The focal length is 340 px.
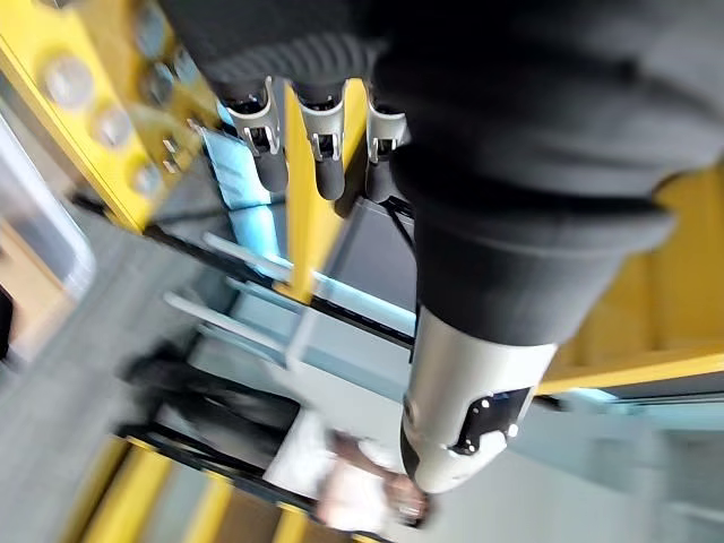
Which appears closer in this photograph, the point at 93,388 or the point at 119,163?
the point at 119,163

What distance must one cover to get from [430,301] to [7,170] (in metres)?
0.344

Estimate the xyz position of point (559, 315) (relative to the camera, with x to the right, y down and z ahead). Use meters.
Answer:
(0.041, 0.008, 0.075)

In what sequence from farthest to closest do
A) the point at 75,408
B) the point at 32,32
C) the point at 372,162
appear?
the point at 75,408, the point at 32,32, the point at 372,162

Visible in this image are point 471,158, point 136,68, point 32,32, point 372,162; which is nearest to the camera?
point 471,158

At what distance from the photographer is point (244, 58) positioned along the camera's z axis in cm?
9.2

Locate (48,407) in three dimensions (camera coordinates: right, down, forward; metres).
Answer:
(-1.070, 0.423, 1.122)

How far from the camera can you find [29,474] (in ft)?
3.824

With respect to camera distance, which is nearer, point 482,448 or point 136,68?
point 482,448

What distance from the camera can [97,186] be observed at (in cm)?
66.7

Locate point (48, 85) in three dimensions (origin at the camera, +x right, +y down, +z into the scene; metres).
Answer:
(-0.459, -0.276, 0.479)

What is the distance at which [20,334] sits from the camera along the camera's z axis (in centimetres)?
30.1

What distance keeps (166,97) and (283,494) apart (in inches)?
58.33

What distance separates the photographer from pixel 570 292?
0.070 meters

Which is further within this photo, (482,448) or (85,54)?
(85,54)

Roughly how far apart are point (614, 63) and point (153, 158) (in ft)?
3.013

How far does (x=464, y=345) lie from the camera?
90 mm

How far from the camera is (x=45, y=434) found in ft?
3.817

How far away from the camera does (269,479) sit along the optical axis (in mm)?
1424

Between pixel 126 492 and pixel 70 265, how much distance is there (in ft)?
5.289

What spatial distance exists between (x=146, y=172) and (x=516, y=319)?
2.966 feet

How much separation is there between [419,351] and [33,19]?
26.35 inches

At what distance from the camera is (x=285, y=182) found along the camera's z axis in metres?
0.168
